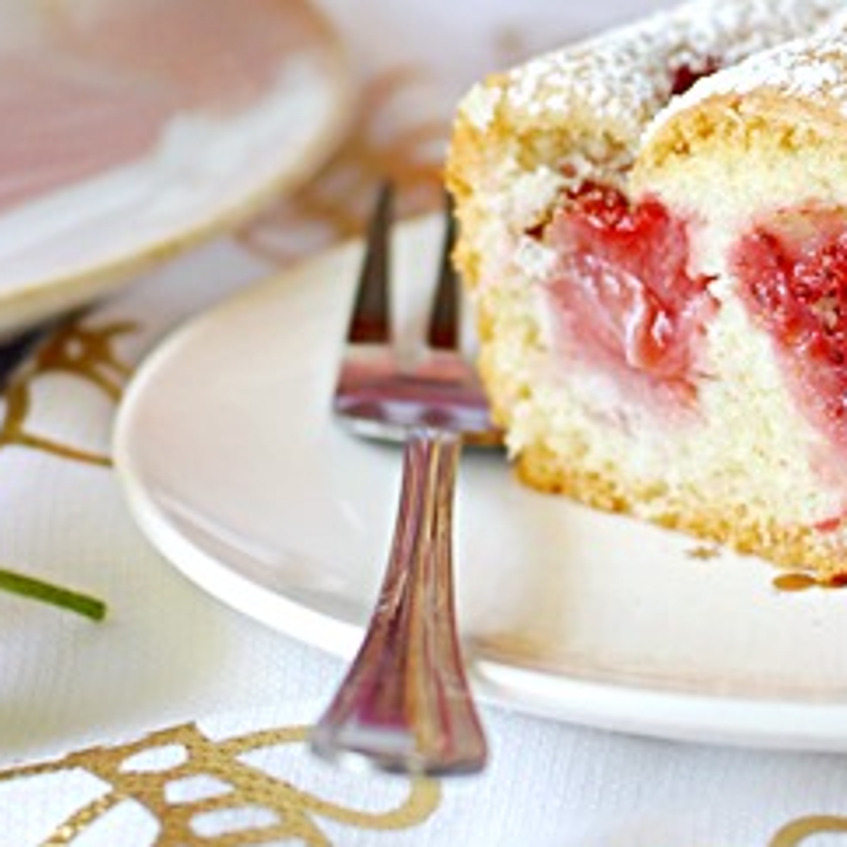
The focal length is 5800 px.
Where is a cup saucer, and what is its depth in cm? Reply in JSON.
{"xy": [85, 127], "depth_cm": 74.0}
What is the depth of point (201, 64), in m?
0.758
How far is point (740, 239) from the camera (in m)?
0.623
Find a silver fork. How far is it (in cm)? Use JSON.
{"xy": [421, 540], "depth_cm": 60.8}
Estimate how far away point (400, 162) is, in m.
0.764
